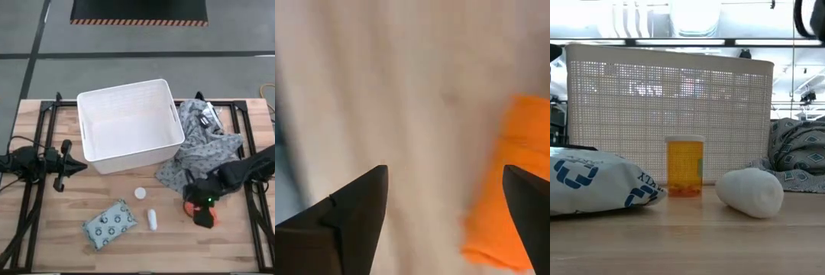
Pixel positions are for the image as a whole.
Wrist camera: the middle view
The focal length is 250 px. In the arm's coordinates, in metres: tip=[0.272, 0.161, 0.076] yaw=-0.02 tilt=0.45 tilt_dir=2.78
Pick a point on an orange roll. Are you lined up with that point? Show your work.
Orange roll: pixel (532, 143)
Spot straight below the gripper: (499, 130)
Gap right in the image ~ 0.029 m
Gap up in the image ~ 0.001 m
Image right, in the arm's axes = (cos(yaw), sin(yaw)) = (cos(-0.02), sin(-0.02)) = (1.000, -0.020)
Image up, in the arm's axes = (-sin(yaw), cos(yaw)) = (0.020, 1.000)
Move = gap right * image right + gap up * image up = 0.029 * (1.000, -0.020) + 0.001 * (0.020, 1.000) = (0.029, 0.000) m
Target = tip + move = (0.272, 0.161) + (0.029, 0.000) = (0.301, 0.161) m
Length of the move = sqrt(0.029**2 + 0.000**2) = 0.029 m
Lined up (within 0.02 m)? 0.029 >= 0.02, so no
